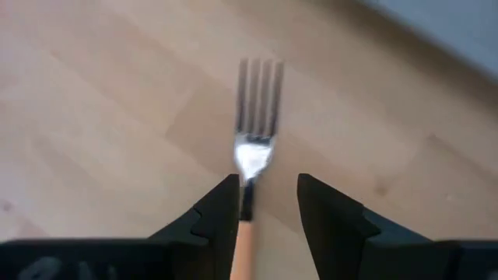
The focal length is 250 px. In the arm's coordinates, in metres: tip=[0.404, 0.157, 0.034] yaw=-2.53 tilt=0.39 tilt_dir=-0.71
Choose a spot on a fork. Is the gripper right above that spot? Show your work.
Fork: pixel (254, 148)
Spot straight below the gripper: (273, 170)
Gap right in the image ~ -0.011 m
Gap up in the image ~ 0.014 m
Image right, in the arm's axes = (cos(yaw), sin(yaw)) = (cos(-2.53), sin(-2.53)) = (-0.819, -0.574)
Image up, in the arm's axes = (-sin(yaw), cos(yaw)) = (0.574, -0.819)
Move = gap right * image right + gap up * image up = -0.011 * (-0.819, -0.574) + 0.014 * (0.574, -0.819) = (0.017, -0.005) m
Goal = tip + move = (0.404, 0.157) + (0.017, -0.005) = (0.421, 0.152) m
Length of the move = sqrt(0.017**2 + (-0.005)**2) = 0.018 m
Lined up (within 0.02 m)? 0.018 < 0.02, so yes
